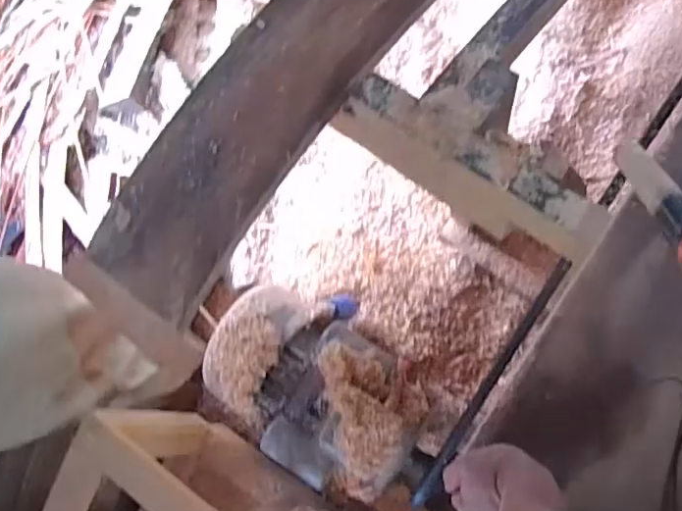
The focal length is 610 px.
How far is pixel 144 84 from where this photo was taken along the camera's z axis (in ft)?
4.97

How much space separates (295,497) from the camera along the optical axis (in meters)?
1.18

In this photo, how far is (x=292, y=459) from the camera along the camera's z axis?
39.73 inches

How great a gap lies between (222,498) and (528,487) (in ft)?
2.77

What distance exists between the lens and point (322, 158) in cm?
139.3

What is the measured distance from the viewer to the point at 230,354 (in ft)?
3.41

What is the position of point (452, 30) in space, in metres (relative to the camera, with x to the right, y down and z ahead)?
(0.242, -0.565, 1.436)

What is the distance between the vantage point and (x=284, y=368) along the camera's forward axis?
103.2 cm

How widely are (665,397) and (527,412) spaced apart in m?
0.15

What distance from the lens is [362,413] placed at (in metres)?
0.92

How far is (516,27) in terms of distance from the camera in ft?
2.55

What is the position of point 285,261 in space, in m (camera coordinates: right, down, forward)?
(-0.124, 0.010, 1.320)

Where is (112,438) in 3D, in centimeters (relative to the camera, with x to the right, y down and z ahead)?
(-36.9, 25.1, 84.9)

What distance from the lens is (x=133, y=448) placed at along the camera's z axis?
2.766ft
